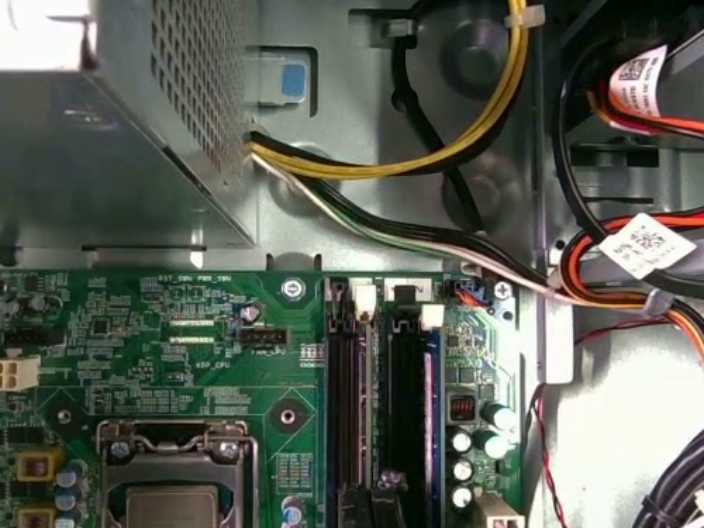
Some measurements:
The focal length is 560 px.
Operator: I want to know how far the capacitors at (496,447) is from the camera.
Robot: About 7.3in.
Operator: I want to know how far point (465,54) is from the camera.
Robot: About 8.4in.
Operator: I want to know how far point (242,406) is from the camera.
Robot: About 7.3in.
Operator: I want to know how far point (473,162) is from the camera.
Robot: About 8.3in.
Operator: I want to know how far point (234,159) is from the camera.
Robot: About 5.7in.
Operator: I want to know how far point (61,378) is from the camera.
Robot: About 7.2in.
